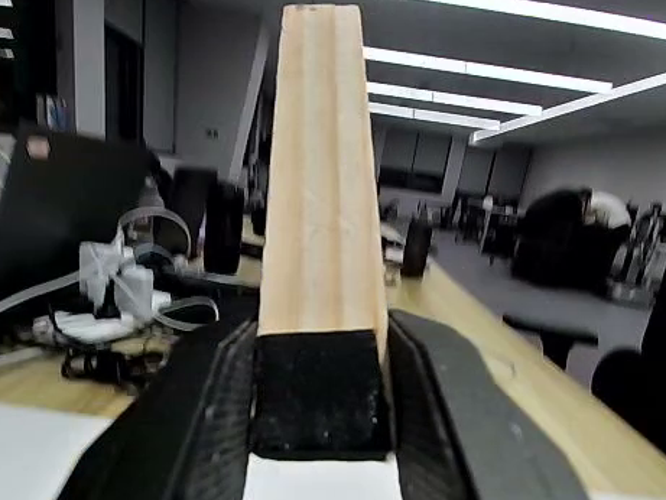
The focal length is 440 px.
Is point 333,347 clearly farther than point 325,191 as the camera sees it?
No

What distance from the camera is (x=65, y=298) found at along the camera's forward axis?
62.4cm

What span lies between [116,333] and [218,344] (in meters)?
0.572

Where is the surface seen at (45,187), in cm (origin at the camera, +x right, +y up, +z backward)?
(-38.1, 8.2, -58.5)

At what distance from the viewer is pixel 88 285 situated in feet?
2.056

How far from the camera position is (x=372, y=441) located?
0.080 m

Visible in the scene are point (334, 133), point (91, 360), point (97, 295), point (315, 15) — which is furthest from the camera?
point (97, 295)

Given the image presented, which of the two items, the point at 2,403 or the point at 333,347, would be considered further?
the point at 2,403

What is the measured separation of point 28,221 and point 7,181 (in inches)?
2.82

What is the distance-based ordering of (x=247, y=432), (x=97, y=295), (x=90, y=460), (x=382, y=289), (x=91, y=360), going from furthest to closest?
(x=97, y=295) → (x=91, y=360) → (x=382, y=289) → (x=247, y=432) → (x=90, y=460)

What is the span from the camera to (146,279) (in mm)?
637

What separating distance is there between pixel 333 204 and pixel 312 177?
0.011 meters

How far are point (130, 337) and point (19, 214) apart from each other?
207mm

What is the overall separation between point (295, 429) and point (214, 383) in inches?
0.91

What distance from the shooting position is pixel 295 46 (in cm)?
15.0

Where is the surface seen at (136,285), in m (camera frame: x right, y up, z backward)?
(-0.285, -0.052, -0.626)

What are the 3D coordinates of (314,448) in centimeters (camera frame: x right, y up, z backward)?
(-0.4, -3.8, -8.0)

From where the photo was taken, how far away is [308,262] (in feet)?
0.345

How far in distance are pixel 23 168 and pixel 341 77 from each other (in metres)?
0.549

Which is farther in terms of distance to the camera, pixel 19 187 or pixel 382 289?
pixel 19 187

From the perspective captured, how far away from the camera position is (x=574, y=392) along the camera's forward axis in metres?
0.696

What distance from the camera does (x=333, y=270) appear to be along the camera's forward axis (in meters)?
0.103

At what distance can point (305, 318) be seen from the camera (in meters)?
0.095
